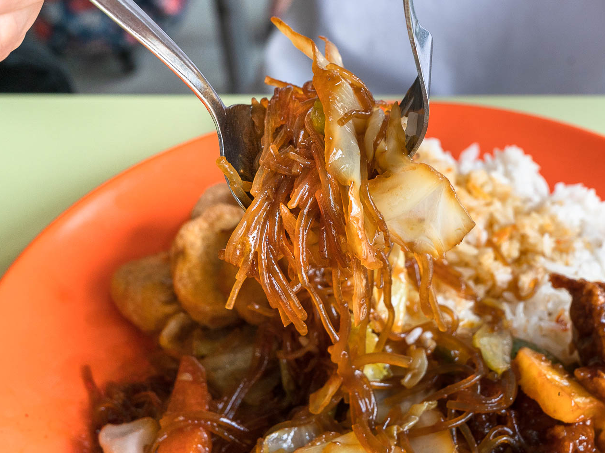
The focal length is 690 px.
The length of the cabbage slice near (339, 137) is about 70 millimeters.
The distance from the camera to the cabbage slice near (339, 137) is 182 millimeters.
